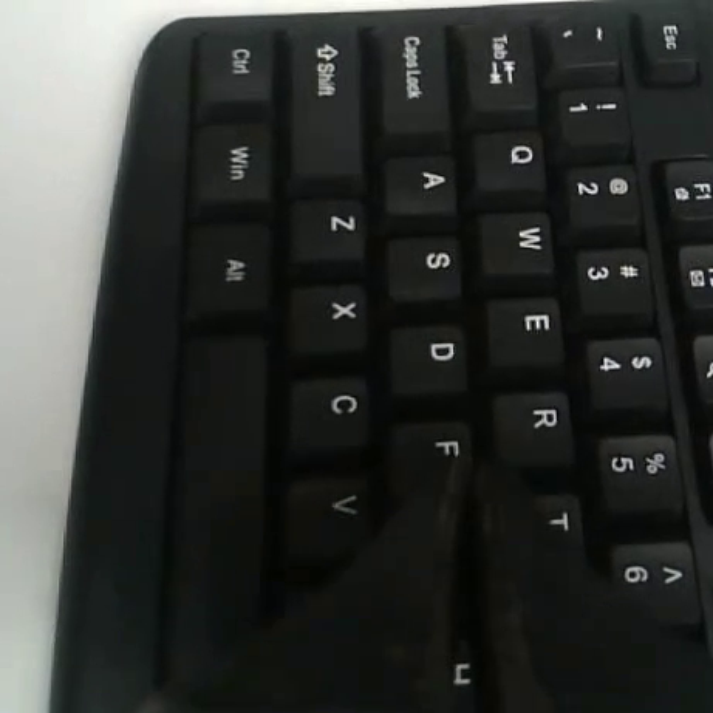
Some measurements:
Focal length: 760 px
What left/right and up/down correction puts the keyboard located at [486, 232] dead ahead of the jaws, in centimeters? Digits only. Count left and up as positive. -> -0.5, 4.1
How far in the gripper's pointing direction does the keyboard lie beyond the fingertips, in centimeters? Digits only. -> 4.9
